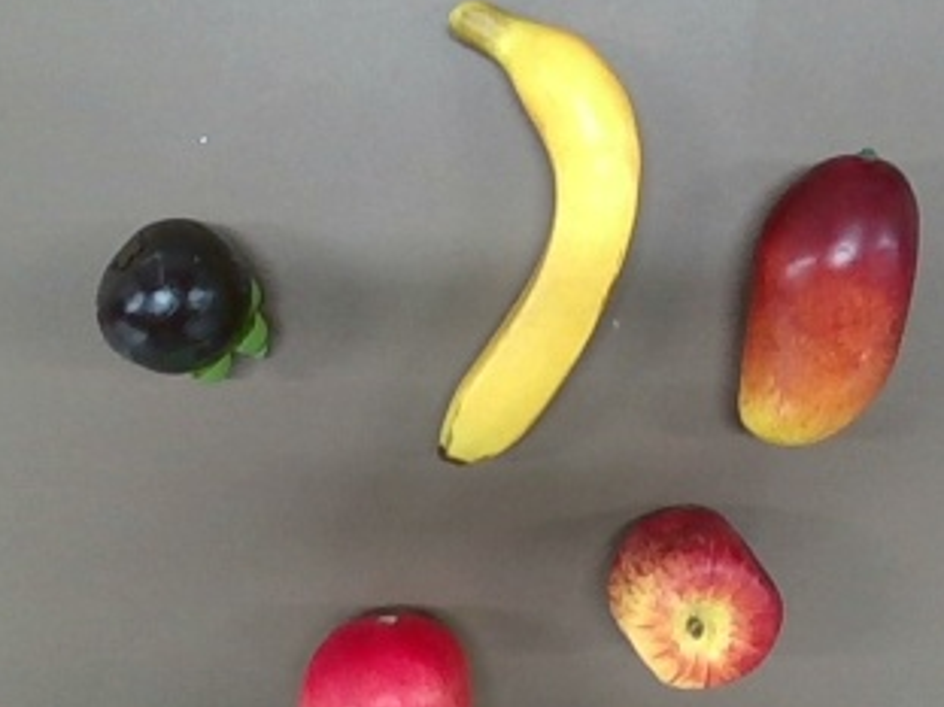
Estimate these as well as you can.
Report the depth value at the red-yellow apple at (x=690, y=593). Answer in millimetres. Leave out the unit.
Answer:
472
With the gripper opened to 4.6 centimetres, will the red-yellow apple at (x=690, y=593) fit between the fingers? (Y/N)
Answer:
N.
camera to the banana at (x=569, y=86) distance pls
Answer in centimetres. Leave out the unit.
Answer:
45.5
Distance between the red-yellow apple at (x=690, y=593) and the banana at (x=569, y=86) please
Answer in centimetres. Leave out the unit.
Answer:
20.6
